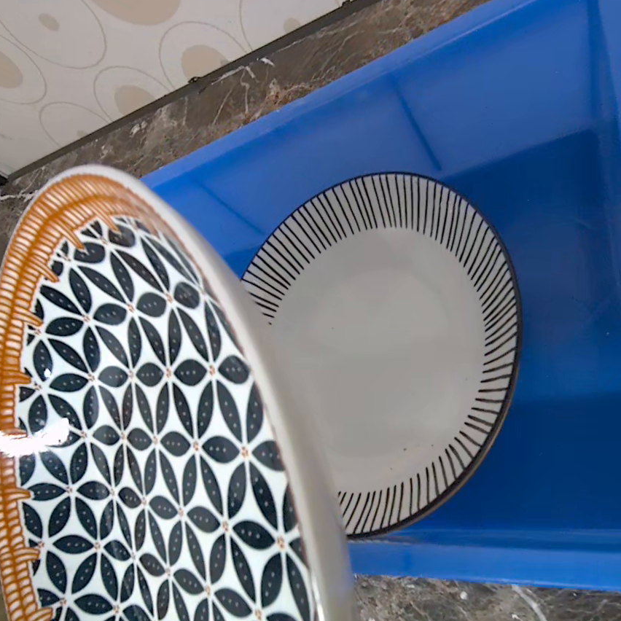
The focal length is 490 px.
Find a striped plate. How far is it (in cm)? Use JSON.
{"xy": [391, 357], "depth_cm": 30.3}
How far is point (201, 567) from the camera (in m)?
0.163
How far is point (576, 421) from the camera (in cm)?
26.2
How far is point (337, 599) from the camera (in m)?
0.081
